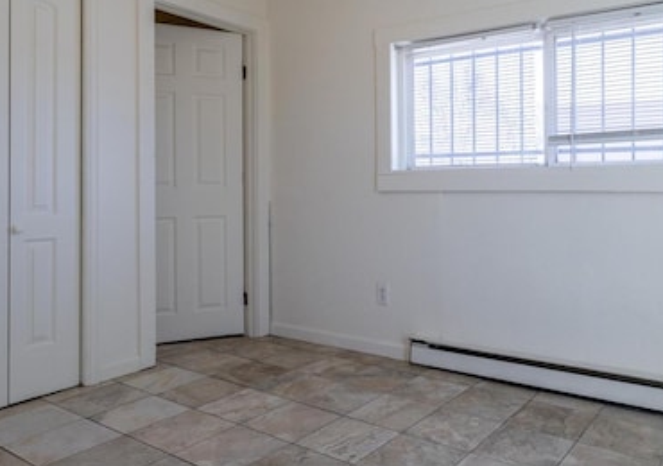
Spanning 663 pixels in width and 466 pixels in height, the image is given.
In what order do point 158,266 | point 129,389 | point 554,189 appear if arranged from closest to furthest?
1. point 554,189
2. point 129,389
3. point 158,266

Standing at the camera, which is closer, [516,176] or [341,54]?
[516,176]

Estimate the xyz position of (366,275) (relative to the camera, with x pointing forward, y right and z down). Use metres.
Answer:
(3.49, 0.25, 0.28)

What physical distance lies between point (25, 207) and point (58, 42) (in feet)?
2.91

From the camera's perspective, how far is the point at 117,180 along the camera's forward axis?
3.24m

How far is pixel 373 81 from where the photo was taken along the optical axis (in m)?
3.35

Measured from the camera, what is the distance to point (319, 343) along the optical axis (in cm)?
376

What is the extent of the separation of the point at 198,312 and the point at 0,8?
2.15m

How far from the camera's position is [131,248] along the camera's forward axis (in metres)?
3.32

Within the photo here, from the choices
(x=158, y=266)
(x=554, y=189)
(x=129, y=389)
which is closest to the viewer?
(x=554, y=189)

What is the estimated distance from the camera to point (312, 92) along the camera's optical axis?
371 centimetres

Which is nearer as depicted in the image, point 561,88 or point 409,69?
point 561,88

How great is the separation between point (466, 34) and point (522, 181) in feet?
3.10

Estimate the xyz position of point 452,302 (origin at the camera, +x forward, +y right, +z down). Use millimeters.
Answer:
(3085, 741, 415)

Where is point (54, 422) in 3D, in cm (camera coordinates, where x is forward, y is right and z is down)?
(270, -124, 87)

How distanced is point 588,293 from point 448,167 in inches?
43.3

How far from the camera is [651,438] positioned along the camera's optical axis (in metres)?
2.06

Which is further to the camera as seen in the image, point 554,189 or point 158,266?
point 158,266

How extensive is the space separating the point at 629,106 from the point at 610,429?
1.55 m

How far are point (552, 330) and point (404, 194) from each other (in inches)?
47.8

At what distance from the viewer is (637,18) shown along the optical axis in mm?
2347

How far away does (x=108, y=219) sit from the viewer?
3215mm

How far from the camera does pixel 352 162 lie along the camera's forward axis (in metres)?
3.51
